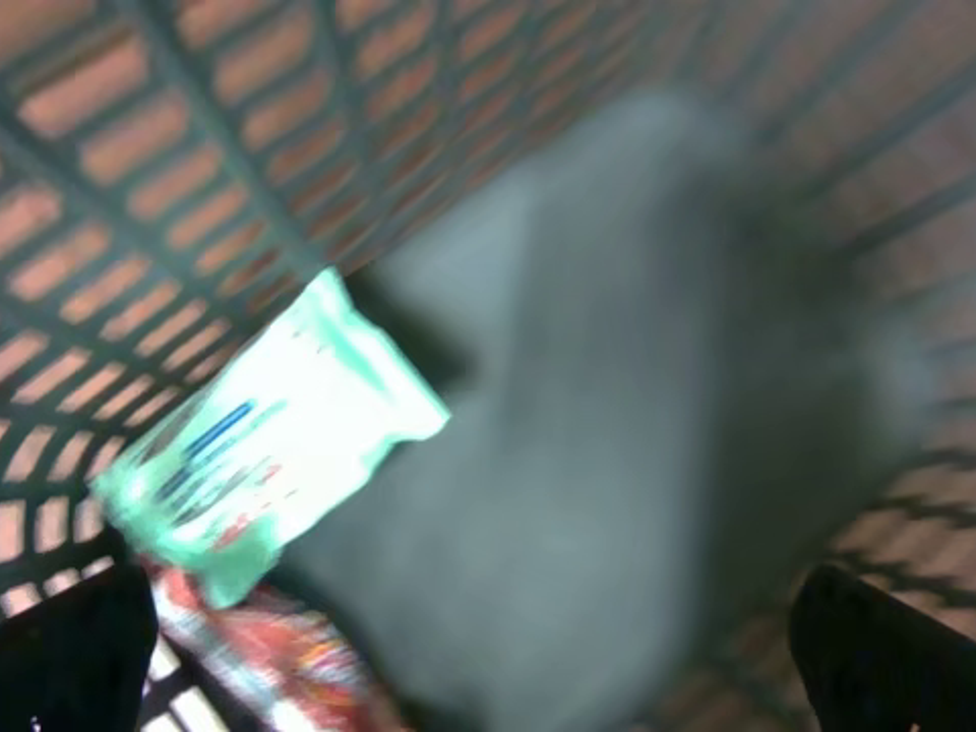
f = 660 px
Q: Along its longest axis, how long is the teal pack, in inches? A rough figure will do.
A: 5 inches
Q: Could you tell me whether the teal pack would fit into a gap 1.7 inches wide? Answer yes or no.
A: no
